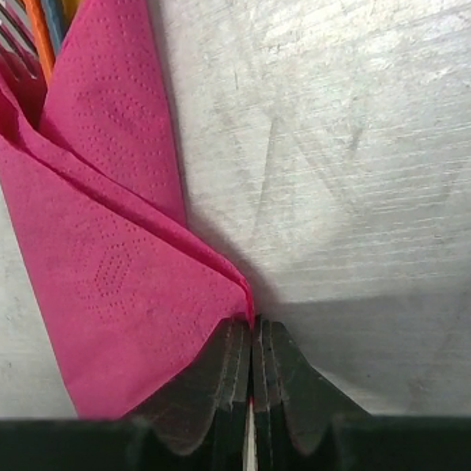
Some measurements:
Which half of the picture (left or right) would you mask so that the part of the paper napkin at <114, 259> stays visible? -> right
After a vertical flip of this frame, where would the paper napkin at <114, 259> appear: left or right? -> left
